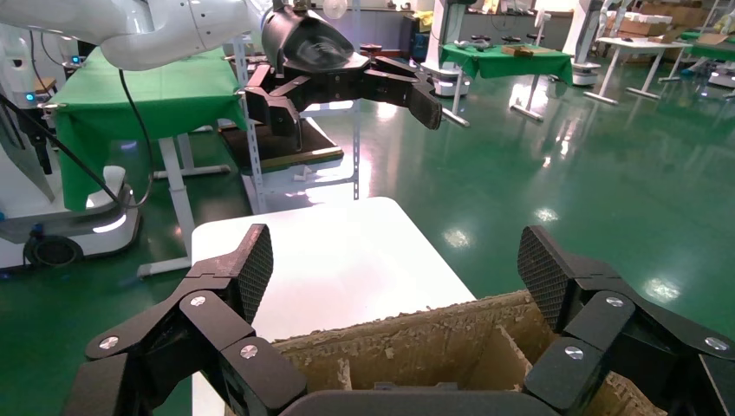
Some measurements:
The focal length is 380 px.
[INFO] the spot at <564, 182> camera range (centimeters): 264.2
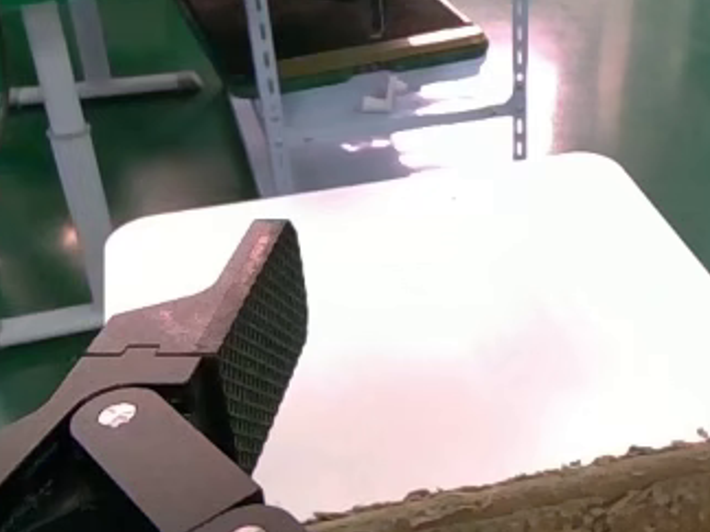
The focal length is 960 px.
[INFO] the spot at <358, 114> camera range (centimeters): 175.4
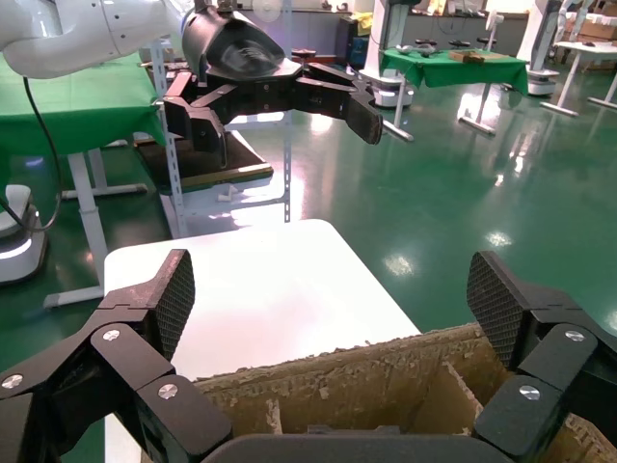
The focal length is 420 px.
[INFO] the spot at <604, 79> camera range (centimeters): 582.8
